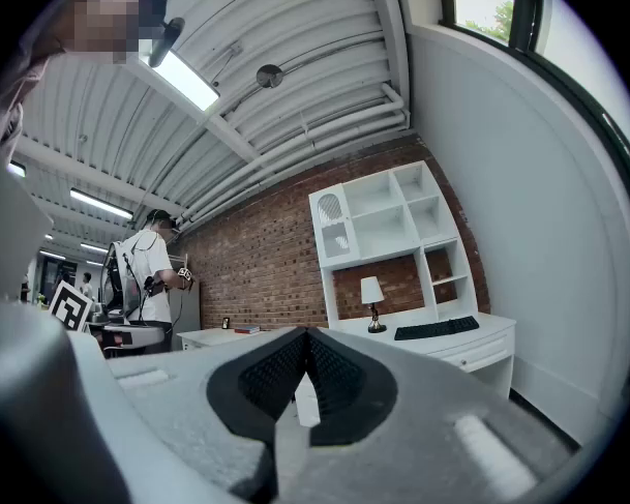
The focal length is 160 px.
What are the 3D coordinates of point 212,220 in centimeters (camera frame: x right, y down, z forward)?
(-178.3, -54.6, 239.0)

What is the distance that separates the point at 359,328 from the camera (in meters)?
1.134

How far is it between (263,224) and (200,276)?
152.3 centimetres

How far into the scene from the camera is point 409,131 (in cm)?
139.5

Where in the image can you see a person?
(142,279)

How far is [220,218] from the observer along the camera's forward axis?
2295mm

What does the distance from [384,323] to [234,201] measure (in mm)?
2472

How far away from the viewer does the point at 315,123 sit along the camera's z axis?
1507 millimetres

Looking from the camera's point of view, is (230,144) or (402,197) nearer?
(402,197)

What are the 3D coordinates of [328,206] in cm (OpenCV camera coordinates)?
(10.9, -36.7, 122.8)

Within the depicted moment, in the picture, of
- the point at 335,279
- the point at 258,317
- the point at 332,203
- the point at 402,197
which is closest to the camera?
the point at 402,197

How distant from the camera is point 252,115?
1.305 metres

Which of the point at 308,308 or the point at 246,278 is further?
the point at 246,278

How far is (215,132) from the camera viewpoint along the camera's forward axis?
1.227 metres

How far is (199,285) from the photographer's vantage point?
7.006ft

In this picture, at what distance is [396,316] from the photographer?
3.552 ft

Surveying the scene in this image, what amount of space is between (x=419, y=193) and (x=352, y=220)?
0.706 metres

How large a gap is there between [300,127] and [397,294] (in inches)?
80.93
